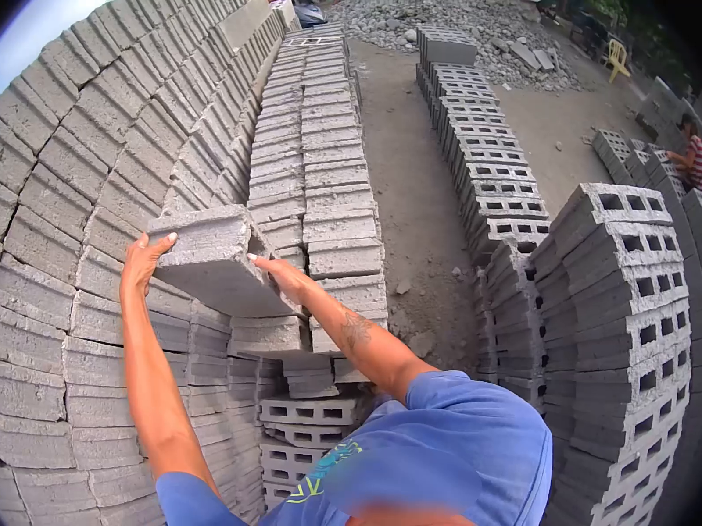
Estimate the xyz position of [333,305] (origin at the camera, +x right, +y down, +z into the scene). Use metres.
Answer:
(-0.030, 0.074, 0.463)

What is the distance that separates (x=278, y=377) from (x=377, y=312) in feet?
2.649

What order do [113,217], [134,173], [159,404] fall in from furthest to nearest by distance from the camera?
1. [134,173]
2. [113,217]
3. [159,404]

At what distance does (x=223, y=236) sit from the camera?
382 mm

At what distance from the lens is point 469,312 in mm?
1291

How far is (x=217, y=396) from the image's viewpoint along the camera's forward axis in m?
0.773

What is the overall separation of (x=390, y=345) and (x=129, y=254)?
0.455 meters

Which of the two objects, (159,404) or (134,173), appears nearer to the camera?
(159,404)

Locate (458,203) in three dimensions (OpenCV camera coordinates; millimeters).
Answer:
(689, -383, 1604)

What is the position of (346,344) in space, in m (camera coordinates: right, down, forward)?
(-0.007, 0.136, 0.438)

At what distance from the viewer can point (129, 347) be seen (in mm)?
266

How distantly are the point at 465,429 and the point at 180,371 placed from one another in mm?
790

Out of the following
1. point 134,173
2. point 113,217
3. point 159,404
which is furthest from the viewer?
point 134,173

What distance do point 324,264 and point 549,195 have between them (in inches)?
74.70

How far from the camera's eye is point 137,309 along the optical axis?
0.301m

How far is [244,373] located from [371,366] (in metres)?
0.780

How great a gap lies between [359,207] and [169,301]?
63.6 cm

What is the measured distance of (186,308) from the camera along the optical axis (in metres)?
0.707

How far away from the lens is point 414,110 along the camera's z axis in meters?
1.944

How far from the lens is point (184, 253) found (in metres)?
0.363

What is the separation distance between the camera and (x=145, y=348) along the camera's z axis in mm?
278

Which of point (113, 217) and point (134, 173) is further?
point (134, 173)
